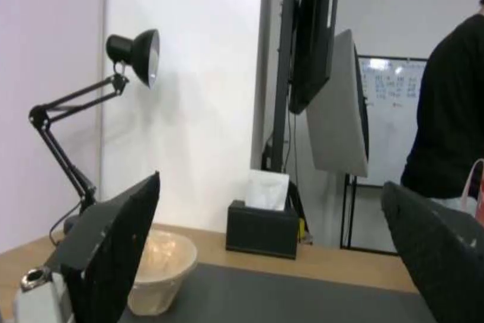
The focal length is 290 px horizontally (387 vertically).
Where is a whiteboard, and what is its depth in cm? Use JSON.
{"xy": [390, 79], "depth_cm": 260.8}
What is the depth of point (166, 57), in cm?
95.9
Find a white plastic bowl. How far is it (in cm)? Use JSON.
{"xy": [169, 253], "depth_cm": 59.0}
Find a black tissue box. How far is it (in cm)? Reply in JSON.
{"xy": [256, 231], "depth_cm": 79.4}
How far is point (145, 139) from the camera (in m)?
0.98
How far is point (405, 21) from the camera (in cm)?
266.3
